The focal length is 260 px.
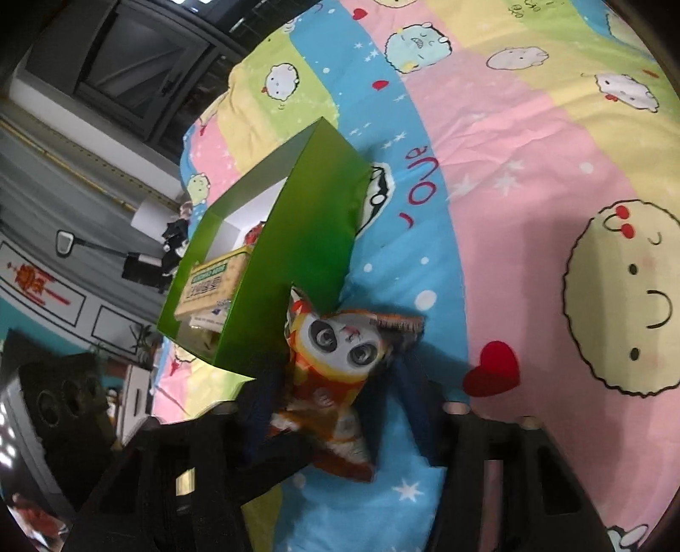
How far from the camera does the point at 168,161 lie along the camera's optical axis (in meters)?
1.035

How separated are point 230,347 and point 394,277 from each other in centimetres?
10.1

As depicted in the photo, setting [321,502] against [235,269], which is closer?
[321,502]

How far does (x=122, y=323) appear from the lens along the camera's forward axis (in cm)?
176.3

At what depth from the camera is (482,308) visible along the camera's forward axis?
0.112 m

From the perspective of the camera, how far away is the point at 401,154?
0.206m

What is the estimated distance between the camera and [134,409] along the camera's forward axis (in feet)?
4.564

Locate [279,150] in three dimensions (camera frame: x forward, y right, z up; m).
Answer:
(0.224, -0.056, 0.135)

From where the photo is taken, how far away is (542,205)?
0.338 ft

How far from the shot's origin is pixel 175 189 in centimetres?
110.5

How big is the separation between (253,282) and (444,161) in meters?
0.157

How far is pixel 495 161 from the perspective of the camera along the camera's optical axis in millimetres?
133

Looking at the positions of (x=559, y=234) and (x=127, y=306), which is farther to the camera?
(x=127, y=306)

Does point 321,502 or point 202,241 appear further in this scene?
point 202,241

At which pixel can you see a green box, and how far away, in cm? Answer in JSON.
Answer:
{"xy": [298, 255], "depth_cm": 15.7}

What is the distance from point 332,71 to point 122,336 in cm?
248.4

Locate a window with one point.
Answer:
(128, 64)

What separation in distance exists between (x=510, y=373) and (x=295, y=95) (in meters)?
0.493

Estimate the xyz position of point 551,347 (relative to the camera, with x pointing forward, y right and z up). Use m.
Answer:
(0.081, 0.090, -0.024)
